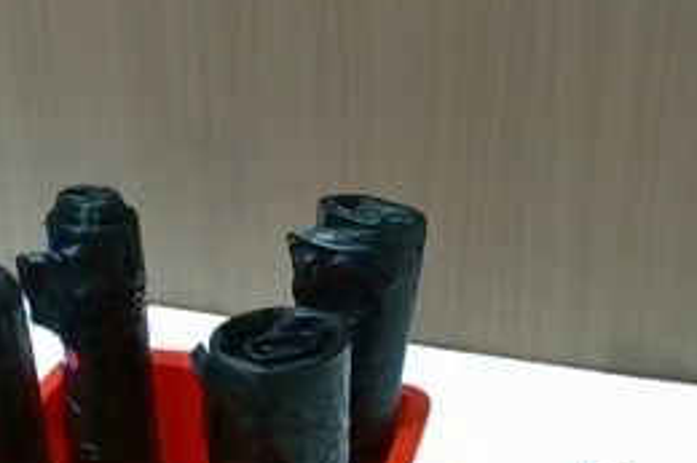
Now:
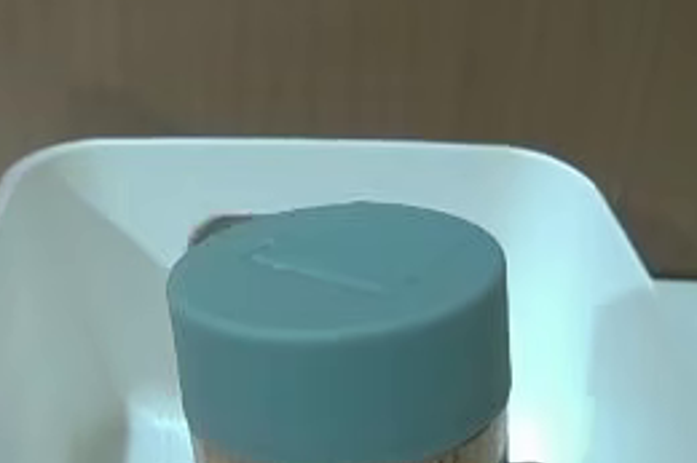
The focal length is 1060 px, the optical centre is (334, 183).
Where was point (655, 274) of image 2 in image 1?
out of view
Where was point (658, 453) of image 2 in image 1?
out of view
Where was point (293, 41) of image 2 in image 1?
out of view
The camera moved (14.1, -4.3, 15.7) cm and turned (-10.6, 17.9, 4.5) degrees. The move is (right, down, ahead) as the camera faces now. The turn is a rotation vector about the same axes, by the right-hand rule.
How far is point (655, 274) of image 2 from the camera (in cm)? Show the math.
Same point in image 1: out of view, so can't triangulate
Depth: about 51.2 cm
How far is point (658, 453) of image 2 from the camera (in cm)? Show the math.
Same point in image 1: out of view, so can't triangulate
Depth: about 29.3 cm
